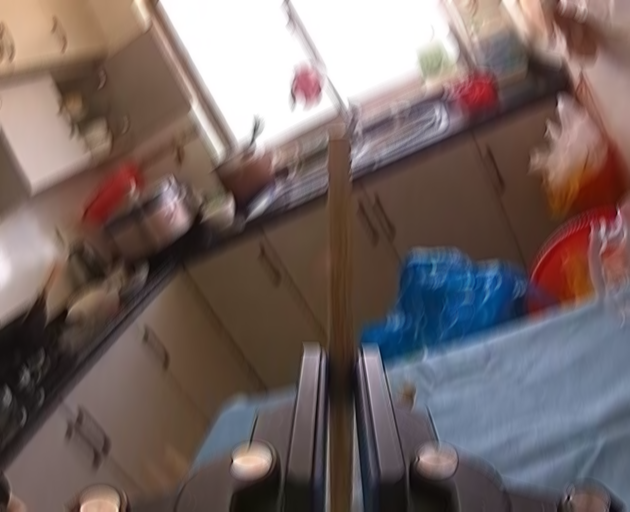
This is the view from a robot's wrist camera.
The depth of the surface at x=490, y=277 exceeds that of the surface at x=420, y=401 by 0.9 ft.
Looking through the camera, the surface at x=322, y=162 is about 6.2 ft away.
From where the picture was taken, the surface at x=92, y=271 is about 6.0 ft away.
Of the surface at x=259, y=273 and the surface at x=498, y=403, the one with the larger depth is the surface at x=259, y=273.
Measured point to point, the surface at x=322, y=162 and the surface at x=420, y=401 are 4.8 ft apart.
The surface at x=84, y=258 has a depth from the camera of 6.0 ft.
